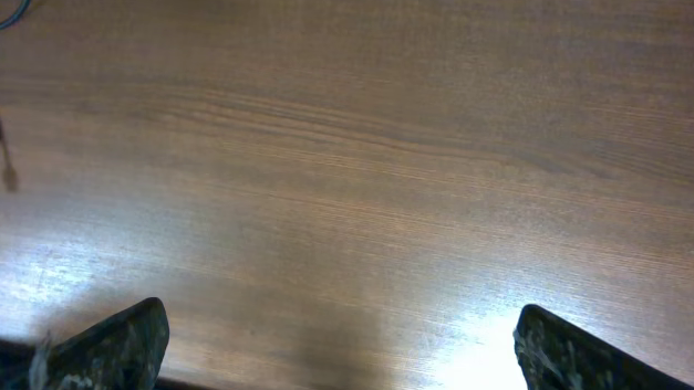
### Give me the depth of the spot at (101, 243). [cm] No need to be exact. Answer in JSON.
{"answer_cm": 44}

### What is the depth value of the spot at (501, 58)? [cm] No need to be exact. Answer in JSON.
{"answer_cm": 36}

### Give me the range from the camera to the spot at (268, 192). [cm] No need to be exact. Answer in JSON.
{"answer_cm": 40}

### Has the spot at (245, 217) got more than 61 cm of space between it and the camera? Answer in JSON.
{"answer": false}

